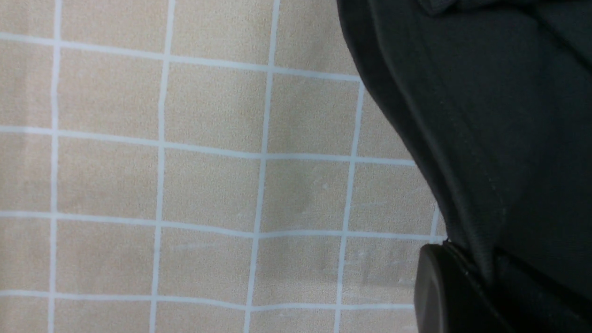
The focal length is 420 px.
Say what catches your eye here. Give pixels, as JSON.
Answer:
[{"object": "shirt", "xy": [510, 115]}]

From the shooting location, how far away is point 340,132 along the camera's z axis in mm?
212

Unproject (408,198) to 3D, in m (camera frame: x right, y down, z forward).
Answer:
(0.059, 0.017, 0.223)

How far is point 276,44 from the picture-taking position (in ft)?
0.658

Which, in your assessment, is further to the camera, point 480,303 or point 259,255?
point 259,255

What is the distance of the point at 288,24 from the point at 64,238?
0.149 metres

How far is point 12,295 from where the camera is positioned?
0.680ft

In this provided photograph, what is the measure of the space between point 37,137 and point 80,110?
0.024m

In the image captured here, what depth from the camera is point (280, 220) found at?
0.709 ft

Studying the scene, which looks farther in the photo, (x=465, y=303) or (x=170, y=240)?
(x=170, y=240)

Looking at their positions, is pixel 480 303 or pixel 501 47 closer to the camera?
pixel 480 303

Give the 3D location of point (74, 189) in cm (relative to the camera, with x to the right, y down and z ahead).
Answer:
(-10.5, 1.1, 20.2)

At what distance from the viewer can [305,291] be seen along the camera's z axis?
0.225m

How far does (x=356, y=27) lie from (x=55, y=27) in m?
0.134

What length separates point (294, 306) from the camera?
0.742 ft

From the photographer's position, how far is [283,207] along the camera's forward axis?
215 millimetres

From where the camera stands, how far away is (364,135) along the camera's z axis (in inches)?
8.42

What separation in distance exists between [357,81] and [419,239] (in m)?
0.091
